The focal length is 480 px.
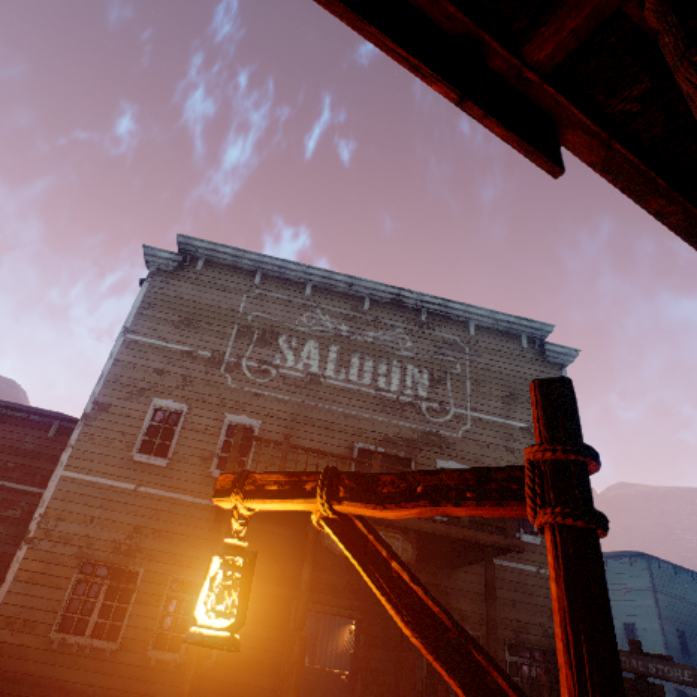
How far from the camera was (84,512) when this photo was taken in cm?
1106

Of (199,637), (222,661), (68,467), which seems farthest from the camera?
(68,467)

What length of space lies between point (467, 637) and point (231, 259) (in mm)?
14883

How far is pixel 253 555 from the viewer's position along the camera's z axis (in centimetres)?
215

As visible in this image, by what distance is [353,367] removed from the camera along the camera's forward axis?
48.3 ft

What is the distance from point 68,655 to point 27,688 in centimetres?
78

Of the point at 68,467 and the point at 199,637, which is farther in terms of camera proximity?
the point at 68,467

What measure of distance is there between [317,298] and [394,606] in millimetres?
14131

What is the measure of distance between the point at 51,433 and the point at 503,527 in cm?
1297

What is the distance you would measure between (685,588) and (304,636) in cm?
3748

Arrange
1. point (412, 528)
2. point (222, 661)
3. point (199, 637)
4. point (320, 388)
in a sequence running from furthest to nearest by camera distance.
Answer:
1. point (320, 388)
2. point (222, 661)
3. point (412, 528)
4. point (199, 637)

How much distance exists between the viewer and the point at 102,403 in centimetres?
1236

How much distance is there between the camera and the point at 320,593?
37.7 ft

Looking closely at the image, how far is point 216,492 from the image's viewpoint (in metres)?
2.36

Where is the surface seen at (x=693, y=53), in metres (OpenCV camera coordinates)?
(1.08, -0.93, 1.52)

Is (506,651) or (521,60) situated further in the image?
(506,651)

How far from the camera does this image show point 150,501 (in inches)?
454

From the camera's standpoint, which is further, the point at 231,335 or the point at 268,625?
the point at 231,335

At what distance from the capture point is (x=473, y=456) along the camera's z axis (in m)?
14.2

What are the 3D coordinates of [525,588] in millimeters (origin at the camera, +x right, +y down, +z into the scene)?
(4435, 6045, 12737)

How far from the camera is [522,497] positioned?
172cm

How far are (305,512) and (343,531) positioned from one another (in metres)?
8.78

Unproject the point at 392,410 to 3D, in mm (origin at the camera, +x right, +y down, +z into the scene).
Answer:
(1258, 1809, 14319)
